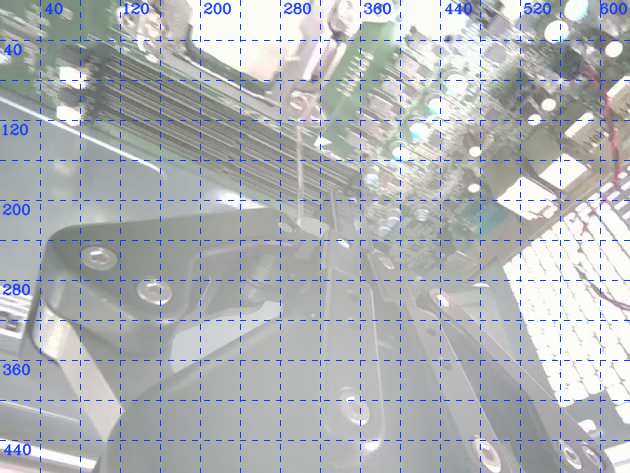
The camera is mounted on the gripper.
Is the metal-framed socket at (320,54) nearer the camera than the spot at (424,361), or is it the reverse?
the spot at (424,361)
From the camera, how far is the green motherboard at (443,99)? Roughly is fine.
18 cm
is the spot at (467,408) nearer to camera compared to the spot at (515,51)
yes
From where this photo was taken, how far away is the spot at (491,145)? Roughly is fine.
20 cm
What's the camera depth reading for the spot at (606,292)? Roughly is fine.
15 cm
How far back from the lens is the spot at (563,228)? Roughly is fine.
18 cm
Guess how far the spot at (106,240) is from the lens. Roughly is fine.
7 cm
